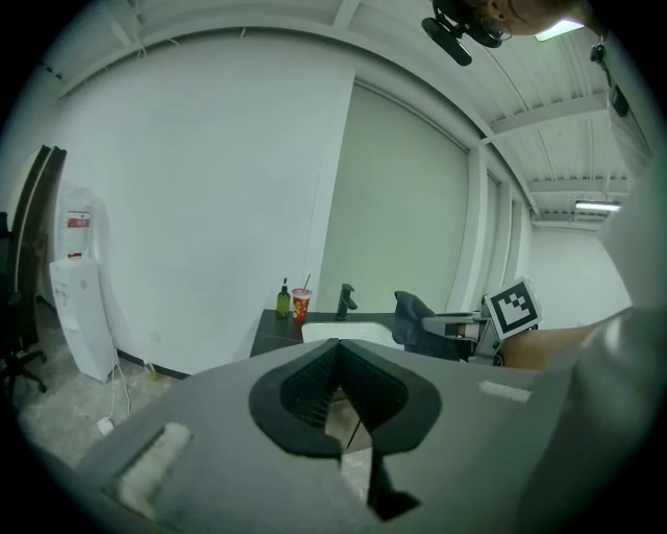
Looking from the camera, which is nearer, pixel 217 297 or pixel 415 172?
pixel 217 297

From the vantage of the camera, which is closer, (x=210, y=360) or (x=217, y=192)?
(x=217, y=192)

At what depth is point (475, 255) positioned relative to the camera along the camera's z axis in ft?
4.257

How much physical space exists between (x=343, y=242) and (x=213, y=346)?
108.7 cm

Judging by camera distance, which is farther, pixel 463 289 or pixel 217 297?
pixel 463 289

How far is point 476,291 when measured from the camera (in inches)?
66.63

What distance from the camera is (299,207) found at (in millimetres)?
776

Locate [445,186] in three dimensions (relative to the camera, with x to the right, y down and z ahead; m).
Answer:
(1.067, -0.739, 1.240)

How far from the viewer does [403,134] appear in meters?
1.038

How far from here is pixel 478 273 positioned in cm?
164.1

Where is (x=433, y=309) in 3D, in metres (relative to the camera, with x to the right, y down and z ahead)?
(1.036, 0.490, 1.461)

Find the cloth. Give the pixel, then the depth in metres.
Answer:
(412, 314), 0.261 metres

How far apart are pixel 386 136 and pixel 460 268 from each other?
4.808ft

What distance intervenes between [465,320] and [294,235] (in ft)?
2.504

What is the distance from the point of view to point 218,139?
0.580 metres

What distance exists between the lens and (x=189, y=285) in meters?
0.662

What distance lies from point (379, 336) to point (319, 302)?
0.524m

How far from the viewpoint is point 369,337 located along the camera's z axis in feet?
2.413
